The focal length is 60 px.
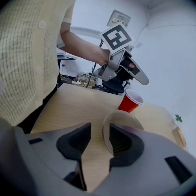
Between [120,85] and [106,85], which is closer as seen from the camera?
[106,85]

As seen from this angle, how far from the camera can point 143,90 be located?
2.858ft

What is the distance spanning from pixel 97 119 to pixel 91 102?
0.072 metres

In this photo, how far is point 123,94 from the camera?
1.456 metres

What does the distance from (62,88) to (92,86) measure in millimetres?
1405

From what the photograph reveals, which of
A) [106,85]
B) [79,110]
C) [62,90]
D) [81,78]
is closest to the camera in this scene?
[79,110]

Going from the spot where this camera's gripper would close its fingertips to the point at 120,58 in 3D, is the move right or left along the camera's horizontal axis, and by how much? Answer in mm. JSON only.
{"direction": "right", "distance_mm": 54}

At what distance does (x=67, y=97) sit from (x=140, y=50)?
1.767m

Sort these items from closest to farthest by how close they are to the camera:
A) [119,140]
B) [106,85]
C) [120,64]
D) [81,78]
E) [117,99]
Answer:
[119,140] < [120,64] < [117,99] < [106,85] < [81,78]

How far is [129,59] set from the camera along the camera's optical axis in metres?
0.116

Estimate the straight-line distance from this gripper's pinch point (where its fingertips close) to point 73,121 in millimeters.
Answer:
74

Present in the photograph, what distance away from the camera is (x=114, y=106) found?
230 millimetres

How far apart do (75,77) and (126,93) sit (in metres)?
1.673

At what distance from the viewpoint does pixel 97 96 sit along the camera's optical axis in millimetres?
249

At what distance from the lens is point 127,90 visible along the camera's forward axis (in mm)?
191

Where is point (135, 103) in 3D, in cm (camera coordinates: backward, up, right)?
(-15.5, -1.6, 11.2)

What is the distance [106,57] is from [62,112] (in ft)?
0.665

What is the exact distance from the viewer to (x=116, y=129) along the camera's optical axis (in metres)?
0.075

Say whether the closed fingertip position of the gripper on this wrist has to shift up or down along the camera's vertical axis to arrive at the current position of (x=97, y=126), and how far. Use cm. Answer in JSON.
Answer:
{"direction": "down", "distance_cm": 2.9}

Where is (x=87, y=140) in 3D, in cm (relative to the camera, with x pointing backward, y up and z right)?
(-8.6, -7.3, -1.8)

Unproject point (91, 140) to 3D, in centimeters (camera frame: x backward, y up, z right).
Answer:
(-12.1, -10.2, -1.5)

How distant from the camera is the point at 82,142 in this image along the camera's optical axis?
0.234ft

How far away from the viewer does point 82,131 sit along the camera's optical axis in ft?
0.236

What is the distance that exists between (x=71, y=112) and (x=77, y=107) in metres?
0.026

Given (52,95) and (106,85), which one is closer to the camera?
(52,95)

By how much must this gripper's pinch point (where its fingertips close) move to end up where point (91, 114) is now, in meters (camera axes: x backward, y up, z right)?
(-0.069, -0.001, -0.018)

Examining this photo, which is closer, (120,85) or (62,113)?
(62,113)
